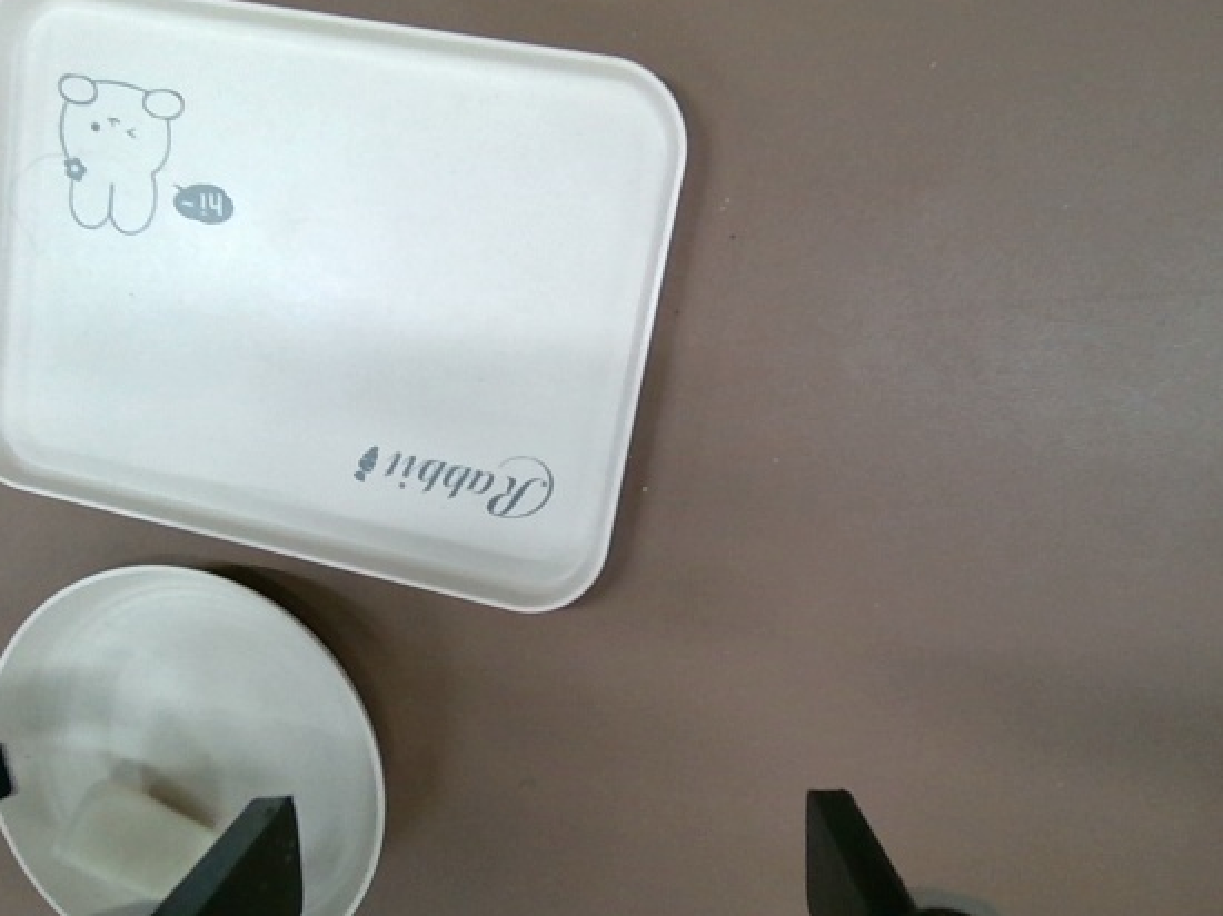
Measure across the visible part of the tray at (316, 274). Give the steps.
Actual size ≈ 22.4 cm
Opposite edges: (264, 547), (344, 19)
Size in the image = √((344 - 264)² + (547 - 19)²) = 534 px
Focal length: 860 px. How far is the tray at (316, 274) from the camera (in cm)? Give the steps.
Distance = focal length · actual size / size in the image = 860 · 22.4 / 534 = 36.1 cm
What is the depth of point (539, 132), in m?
0.339
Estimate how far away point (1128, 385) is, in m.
0.319
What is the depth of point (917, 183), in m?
0.321
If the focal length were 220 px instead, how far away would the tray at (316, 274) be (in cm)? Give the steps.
Distance = focal length · actual size / size in the image = 220 · 22.4 / 534 = 9.2 cm
